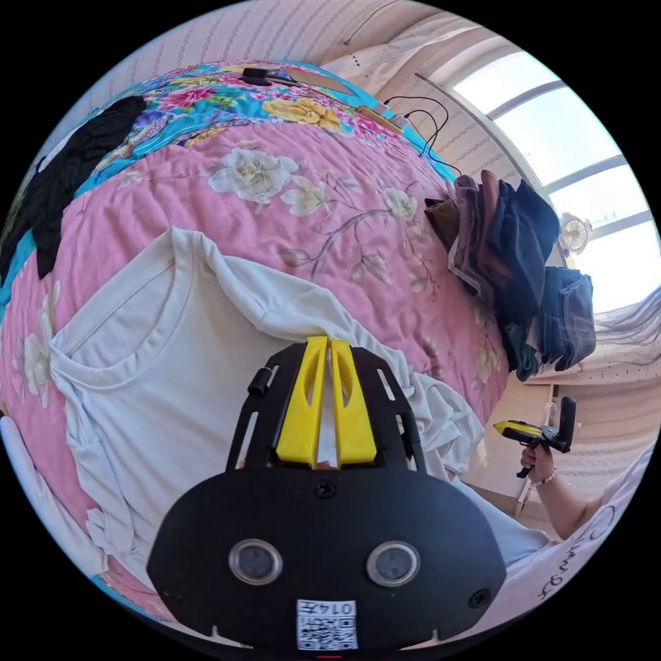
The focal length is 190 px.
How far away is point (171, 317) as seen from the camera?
0.177 m

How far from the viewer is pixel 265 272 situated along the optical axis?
0.744ft

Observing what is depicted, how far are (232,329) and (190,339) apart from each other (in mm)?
52

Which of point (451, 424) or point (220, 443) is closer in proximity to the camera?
point (220, 443)

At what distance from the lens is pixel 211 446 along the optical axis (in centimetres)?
17.9

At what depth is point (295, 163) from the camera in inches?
10.22

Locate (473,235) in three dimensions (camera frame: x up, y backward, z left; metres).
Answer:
(0.250, -0.368, -0.342)

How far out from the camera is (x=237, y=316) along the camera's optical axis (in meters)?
0.211

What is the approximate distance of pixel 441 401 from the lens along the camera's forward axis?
0.961 ft

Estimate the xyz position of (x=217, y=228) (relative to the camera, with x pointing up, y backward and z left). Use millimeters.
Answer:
(141, -203, 152)

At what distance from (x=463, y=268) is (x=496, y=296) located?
0.457ft

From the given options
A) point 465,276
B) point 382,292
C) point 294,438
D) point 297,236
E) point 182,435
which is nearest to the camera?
point 294,438

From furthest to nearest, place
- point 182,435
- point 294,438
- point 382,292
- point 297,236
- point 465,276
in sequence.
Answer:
point 465,276
point 382,292
point 297,236
point 182,435
point 294,438

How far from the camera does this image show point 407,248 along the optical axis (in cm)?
35.9

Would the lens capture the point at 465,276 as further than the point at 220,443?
Yes

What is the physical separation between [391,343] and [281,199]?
0.923ft

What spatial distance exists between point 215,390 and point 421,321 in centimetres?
34.4

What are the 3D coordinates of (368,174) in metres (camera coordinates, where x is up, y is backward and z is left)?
(0.368, -0.345, -0.077)

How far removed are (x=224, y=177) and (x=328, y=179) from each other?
0.602 ft

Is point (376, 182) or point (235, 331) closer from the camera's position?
point (235, 331)

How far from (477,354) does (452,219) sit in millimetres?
368

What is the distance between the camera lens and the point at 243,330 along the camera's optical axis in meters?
0.213

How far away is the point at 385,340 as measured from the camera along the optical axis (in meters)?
0.296
